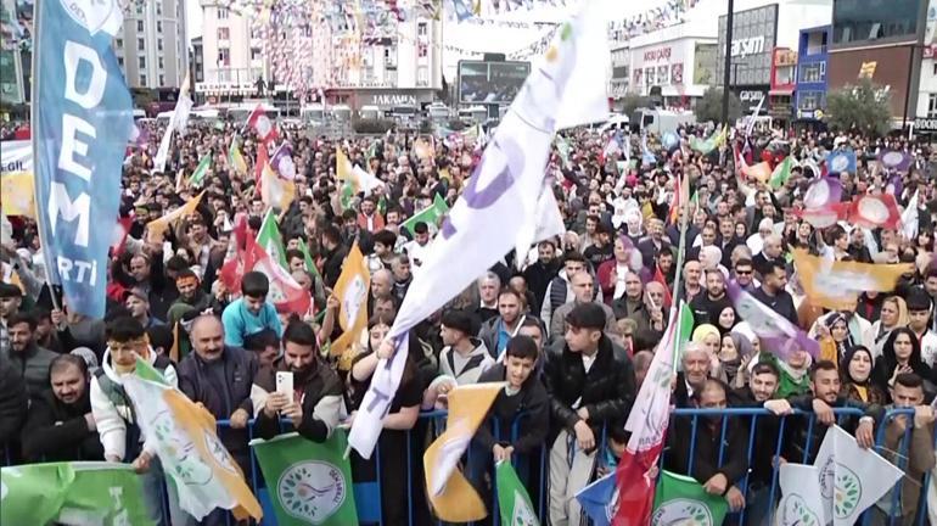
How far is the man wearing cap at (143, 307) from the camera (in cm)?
607.0
